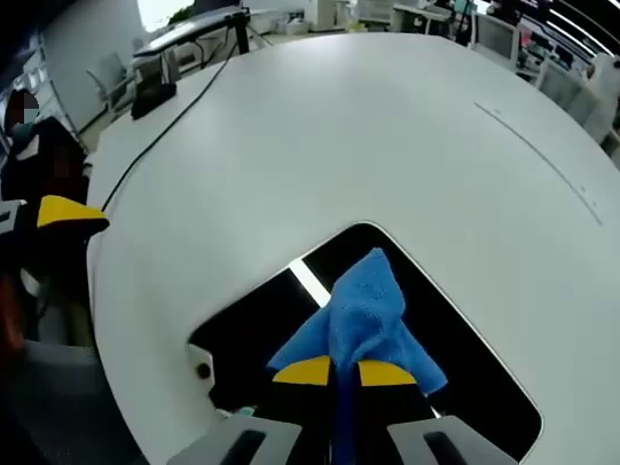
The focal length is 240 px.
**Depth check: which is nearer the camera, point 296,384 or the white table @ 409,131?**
Point 296,384.

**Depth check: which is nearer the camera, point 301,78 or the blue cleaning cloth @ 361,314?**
The blue cleaning cloth @ 361,314.

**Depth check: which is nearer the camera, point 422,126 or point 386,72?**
Point 422,126.

